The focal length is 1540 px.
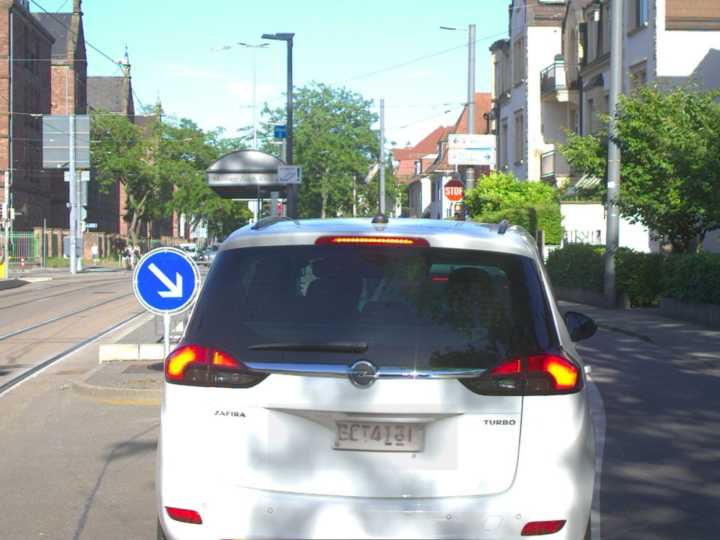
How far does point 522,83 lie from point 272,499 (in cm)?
6928

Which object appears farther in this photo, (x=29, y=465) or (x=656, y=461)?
(x=656, y=461)

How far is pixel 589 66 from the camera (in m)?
65.9

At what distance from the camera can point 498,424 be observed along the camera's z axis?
579 centimetres

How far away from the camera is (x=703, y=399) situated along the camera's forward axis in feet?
51.8

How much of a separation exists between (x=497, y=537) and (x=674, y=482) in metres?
4.91

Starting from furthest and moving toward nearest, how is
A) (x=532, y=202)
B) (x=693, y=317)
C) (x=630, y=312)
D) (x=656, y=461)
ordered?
(x=532, y=202)
(x=630, y=312)
(x=693, y=317)
(x=656, y=461)

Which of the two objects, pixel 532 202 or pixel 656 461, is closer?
pixel 656 461

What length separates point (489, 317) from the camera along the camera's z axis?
5.85 metres

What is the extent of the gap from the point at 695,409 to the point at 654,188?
20.4 metres

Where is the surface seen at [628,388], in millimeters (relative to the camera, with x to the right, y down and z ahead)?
(2925, 1282, 16803)

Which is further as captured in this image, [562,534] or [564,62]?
[564,62]

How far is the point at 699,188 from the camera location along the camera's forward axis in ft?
113

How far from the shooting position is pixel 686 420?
1395cm

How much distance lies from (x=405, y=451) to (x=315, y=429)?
35cm

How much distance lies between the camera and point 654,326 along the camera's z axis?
27.6m

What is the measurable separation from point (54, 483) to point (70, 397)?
5.27 meters

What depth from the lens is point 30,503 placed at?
906 centimetres

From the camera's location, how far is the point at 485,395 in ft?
18.9

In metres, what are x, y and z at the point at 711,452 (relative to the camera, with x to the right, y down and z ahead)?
(2.72, 1.40, 11.94)

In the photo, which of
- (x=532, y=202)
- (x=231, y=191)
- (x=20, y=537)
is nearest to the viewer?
(x=20, y=537)

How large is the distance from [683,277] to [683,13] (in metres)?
21.4

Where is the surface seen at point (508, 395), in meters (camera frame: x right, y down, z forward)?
(0.55, 0.46, 5.73)
